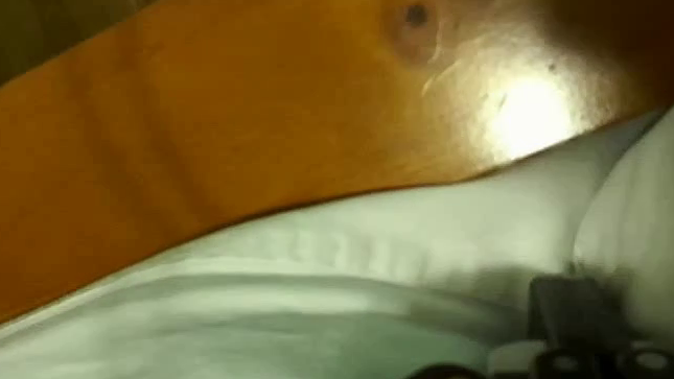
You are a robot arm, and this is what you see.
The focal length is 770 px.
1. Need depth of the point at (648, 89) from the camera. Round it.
~15 cm
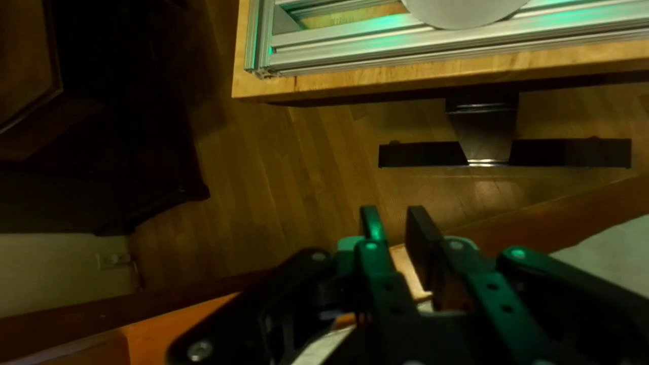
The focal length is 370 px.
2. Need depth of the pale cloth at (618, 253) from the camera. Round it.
~20 cm
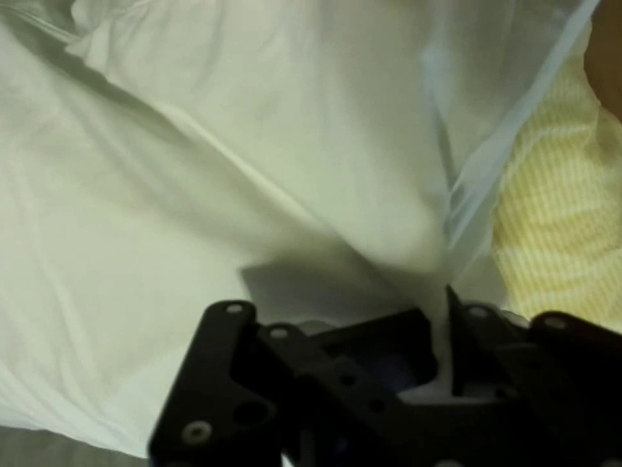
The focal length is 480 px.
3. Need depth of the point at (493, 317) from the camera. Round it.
~12 cm
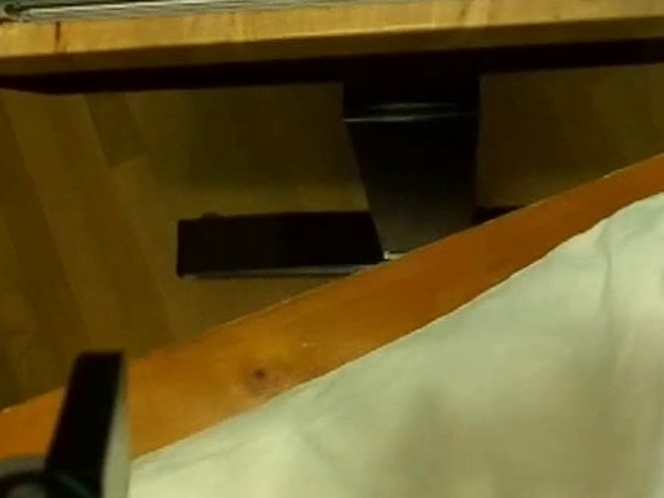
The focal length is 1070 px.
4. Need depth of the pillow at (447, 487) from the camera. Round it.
~38 cm
